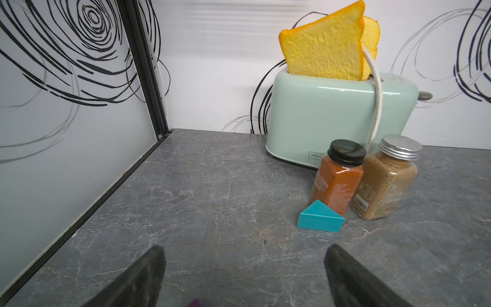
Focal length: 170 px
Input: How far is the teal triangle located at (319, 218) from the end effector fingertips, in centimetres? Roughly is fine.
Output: 18 cm.
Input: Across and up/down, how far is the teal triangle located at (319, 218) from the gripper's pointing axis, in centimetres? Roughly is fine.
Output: Right: 10 cm, then down: 9 cm.
